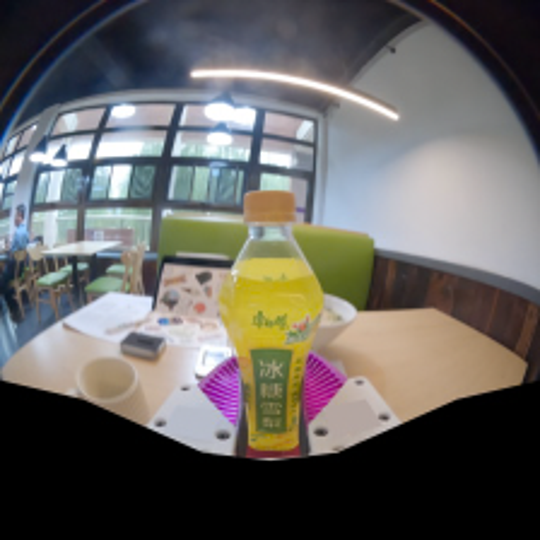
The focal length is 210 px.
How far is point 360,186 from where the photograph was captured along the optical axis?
193.1 cm

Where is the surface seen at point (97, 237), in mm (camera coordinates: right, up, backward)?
(-2649, 478, -2342)

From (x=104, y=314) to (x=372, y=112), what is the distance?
8.348 feet

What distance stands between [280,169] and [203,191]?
3.886ft

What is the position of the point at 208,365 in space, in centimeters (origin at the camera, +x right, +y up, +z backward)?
(-10.2, -15.6, -30.6)

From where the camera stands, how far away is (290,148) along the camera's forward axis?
290.2 centimetres

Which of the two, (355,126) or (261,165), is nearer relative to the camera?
(355,126)

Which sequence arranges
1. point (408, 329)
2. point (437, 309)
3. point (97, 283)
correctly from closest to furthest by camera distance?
1. point (408, 329)
2. point (437, 309)
3. point (97, 283)

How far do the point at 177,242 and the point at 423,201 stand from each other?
5.250 feet

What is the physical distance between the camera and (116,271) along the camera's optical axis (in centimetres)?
195.7

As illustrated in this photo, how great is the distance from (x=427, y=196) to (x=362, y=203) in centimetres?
87.2

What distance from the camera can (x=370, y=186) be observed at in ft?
5.799

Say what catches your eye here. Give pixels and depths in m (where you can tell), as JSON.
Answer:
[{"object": "white bowl", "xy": [333, 309], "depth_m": 0.437}, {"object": "white paper cup", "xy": [107, 379]}, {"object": "light wooden table", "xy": [423, 350], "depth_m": 0.381}]

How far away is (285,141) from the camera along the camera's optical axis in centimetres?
284.3

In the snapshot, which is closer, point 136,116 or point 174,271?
point 174,271

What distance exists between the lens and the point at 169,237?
107.3cm

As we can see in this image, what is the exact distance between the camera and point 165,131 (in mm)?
2339

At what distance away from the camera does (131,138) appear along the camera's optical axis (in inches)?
84.98
